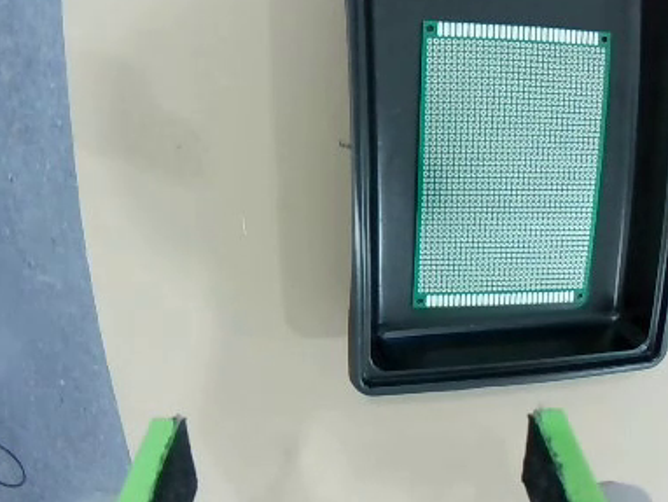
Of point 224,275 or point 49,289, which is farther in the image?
point 49,289

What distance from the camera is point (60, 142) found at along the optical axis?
1.088 metres

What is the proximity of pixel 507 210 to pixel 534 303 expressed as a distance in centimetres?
4.5

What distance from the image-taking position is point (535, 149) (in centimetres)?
24.8

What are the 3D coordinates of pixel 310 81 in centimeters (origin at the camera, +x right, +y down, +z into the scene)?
(-0.9, -6.5, 23.8)

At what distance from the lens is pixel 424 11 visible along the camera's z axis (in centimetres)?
22.8

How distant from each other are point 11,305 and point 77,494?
1.641 feet

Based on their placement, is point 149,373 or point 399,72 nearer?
point 399,72

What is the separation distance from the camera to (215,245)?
0.259m

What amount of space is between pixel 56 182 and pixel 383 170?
40.38 inches

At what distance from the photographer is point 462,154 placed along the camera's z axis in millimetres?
248

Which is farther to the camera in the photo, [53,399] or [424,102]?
[53,399]

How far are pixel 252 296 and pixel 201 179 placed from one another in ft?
0.179

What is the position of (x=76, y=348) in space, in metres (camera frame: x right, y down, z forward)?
(-0.535, 0.204, 1.227)

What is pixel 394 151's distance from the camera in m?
0.246

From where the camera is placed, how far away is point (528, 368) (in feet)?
0.830

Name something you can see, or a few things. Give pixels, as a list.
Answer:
- tray (378, 154)

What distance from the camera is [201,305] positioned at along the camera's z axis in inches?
10.55
